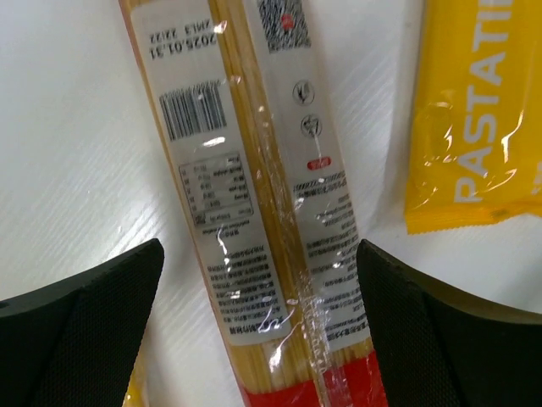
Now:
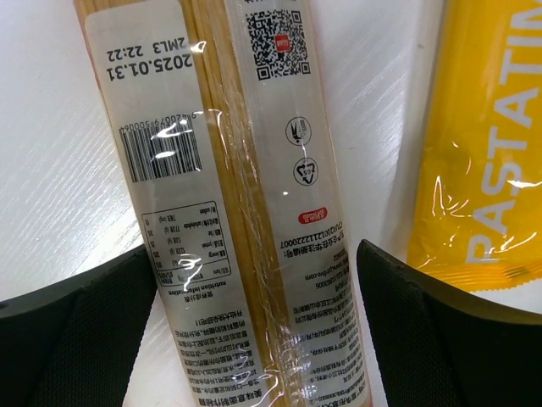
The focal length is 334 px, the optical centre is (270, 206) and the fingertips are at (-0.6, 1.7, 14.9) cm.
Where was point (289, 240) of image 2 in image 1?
[300, 184]
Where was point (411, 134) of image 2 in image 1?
[402, 98]
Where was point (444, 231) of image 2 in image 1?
[434, 175]
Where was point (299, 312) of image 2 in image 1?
[311, 247]
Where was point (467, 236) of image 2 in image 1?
[454, 179]
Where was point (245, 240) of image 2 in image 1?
[264, 185]
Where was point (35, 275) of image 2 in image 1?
[87, 223]
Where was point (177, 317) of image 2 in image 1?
[209, 253]
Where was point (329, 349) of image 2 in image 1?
[339, 281]
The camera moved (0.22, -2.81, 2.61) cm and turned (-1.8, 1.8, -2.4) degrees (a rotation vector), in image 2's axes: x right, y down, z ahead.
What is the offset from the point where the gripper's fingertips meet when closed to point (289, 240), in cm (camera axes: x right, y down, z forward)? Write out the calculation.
Match in image 1: (300, 184)
Lens distortion: small
Without the rotation = (300, 184) rotated by (1.8, -1.8, 2.4) degrees = (291, 175)
Parallax in y = 175 - 240 = -65 px
Pixels from centre = 175 - 206 = -31 px
Depth = (focal length * move down - pixels from centre * move ahead) / parallax = (334 * (-2.81) - (-31) * 2.61) / (-65) = (-938.54 - (-80.91)) / (-65) = -857.63 / (-65) = 13.2 cm
Right of the camera = (x - centre x) * depth / focal length = (289 - 270) * 13.2 / 334 = 0.8 cm
Down from the camera = (y - centre y) * depth / focal length = (240 - 206) * 13.2 / 334 = 1.3 cm
Offset = (right, down, depth) - fingertips = (0.8, 1.3, 13.2) - (-0.6, 1.7, 14.9) = (1.4, -0.4, -1.7) cm
Between the fingers? maybe
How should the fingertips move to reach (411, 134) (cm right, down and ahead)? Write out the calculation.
Match in image 1: (402, 98)
Lens distortion: small
Without the rotation = (402, 98) rotated by (1.8, -1.8, 2.4) degrees = (396, 93)
Parallax in y = 93 - 134 = -41 px
Pixels from centre = 93 - 206 = -113 px
Depth = (focal length * move down - pixels from centre * move ahead) / parallax = (334 * (-2.81) - (-113) * 2.61) / (-41) = (-938.54 - (-294.93)) / (-41) = -643.61 / (-41) = 15.7 cm
Right of the camera = (x - centre x) * depth / focal length = (411 - 270) * 15.7 / 334 = 6.6 cm
Down from the camera = (y - centre y) * depth / focal length = (134 - 206) * 15.7 / 334 = -3.4 cm
Offset = (right, down, depth) - fingertips = (6.6, -3.4, 15.7) - (-0.6, 1.7, 14.9) = (7.2, -5.1, 0.8) cm
Between the fingers? no
